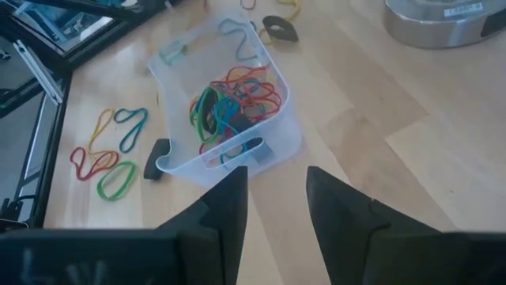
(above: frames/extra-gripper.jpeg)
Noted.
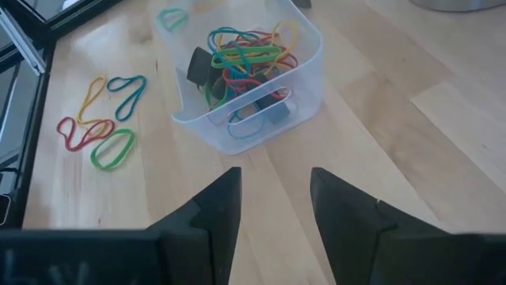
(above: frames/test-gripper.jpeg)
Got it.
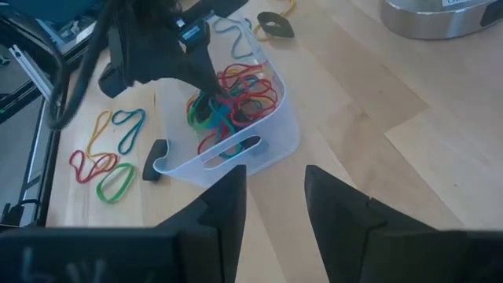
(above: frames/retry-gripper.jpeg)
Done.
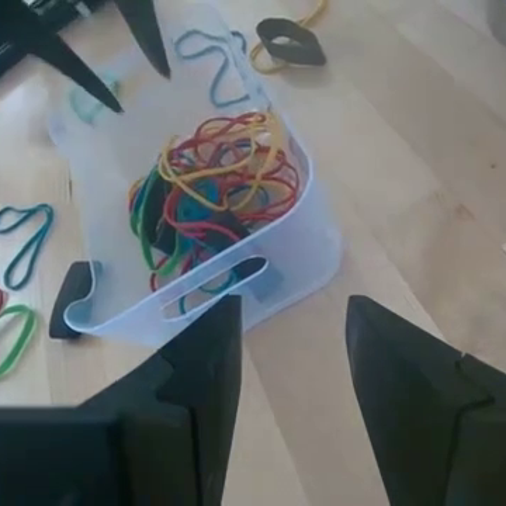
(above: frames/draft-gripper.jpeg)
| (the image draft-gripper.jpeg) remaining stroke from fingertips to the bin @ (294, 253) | 10.7 cm |
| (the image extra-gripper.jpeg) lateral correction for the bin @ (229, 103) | Left 3.7 cm |
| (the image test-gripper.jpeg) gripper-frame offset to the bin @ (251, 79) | Left 1.1 cm / up 2.2 cm / forward 18.1 cm |
